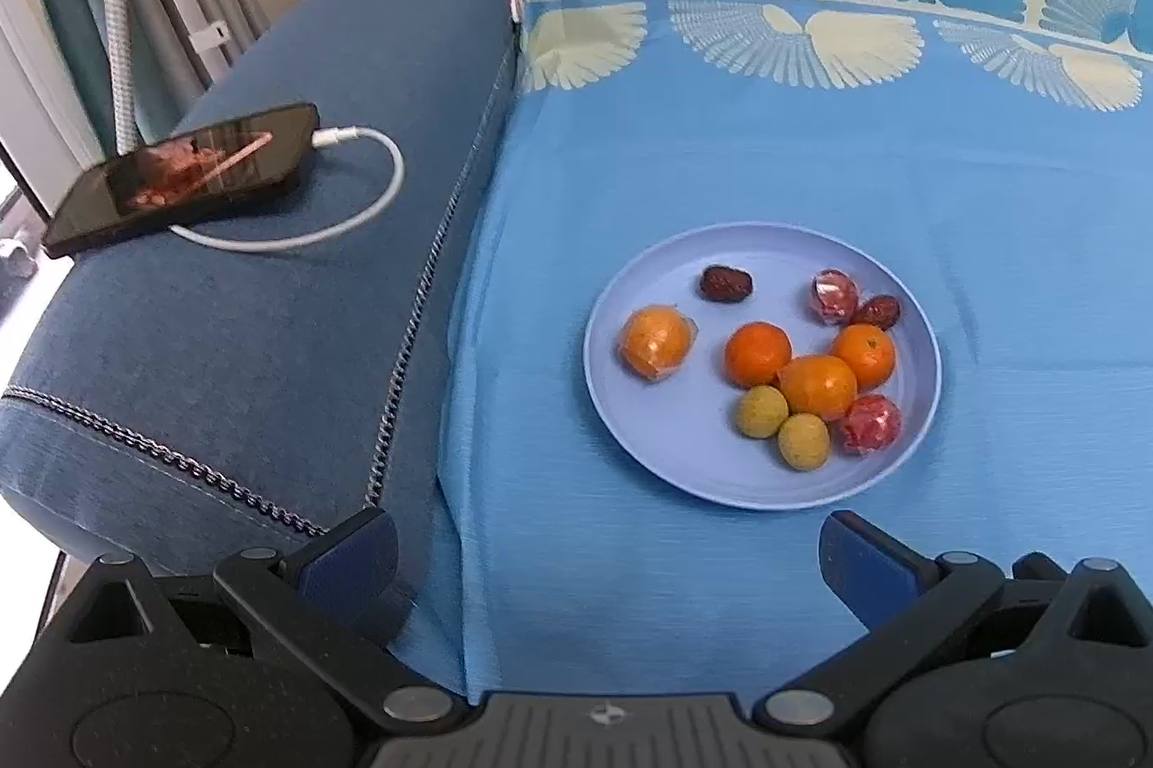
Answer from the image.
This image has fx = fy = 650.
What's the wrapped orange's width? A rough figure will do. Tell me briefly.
Approximately 38 mm.
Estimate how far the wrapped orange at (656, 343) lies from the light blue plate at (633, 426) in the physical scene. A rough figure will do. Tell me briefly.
Around 46 mm.
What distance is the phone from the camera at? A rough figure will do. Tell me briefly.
Close to 265 mm.
